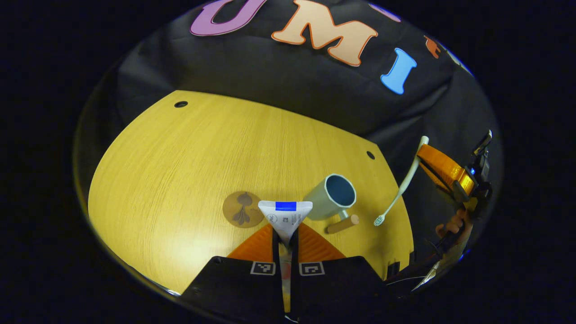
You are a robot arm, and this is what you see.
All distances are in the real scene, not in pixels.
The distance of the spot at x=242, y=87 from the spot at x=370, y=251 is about 29.3 inches.
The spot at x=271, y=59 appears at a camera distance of 15.0 inches.
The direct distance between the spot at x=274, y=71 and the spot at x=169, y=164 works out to 18.9 inches.
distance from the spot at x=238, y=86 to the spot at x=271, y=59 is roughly 7.0 inches
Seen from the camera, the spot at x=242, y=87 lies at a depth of 18.7 inches.
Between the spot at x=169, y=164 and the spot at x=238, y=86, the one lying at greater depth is the spot at x=238, y=86.
